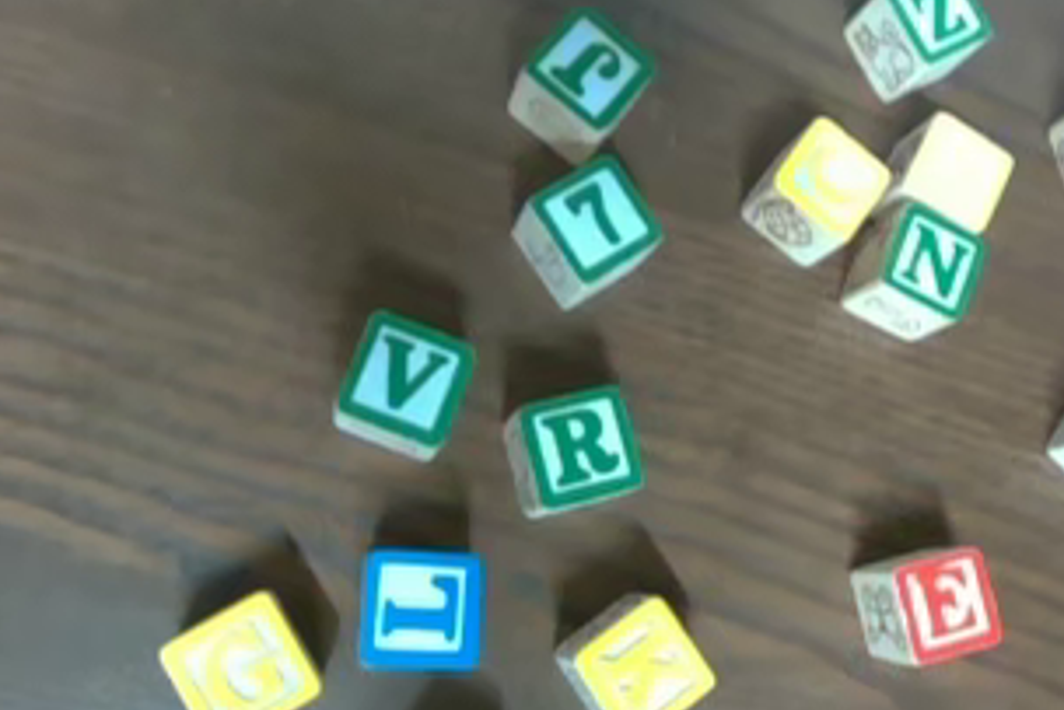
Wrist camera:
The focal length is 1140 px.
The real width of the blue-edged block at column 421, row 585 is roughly 3cm.
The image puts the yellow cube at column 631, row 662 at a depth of 31cm.
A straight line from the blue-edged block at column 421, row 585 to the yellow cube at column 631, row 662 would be 6cm long.
